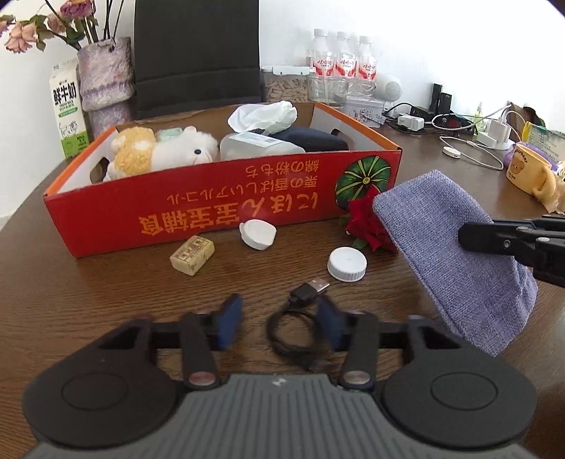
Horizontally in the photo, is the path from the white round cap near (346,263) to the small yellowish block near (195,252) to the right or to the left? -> left
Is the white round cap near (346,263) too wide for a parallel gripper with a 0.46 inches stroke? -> yes
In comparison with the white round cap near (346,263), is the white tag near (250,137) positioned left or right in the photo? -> left
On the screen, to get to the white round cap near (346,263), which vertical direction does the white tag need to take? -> down
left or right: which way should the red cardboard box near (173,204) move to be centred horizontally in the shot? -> right
